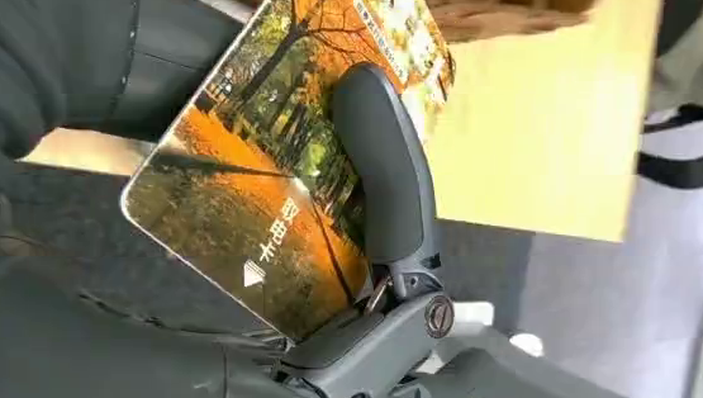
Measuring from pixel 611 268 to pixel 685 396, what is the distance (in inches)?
51.40

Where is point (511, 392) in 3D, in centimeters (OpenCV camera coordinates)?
(37.9, 45.9, 125.3)

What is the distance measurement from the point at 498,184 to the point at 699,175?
0.628 meters

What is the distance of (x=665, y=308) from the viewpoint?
242.8cm

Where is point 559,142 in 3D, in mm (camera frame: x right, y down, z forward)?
(202, -55, 516)

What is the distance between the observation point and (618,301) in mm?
2140

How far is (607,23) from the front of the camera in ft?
1.761

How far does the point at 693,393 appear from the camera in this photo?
2.768m

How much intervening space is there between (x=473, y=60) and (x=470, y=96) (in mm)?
28

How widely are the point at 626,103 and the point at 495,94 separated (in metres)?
0.226

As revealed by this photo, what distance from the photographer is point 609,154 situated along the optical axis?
575 millimetres

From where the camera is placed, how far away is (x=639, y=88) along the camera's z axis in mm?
592

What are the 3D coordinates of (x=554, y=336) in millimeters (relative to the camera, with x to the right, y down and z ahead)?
(720, 488, 1868)

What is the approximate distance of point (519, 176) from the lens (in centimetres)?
48.6

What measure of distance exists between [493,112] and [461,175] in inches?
2.49

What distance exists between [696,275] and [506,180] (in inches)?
106.12

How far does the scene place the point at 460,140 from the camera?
43.2cm

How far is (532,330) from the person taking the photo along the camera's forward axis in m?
1.780
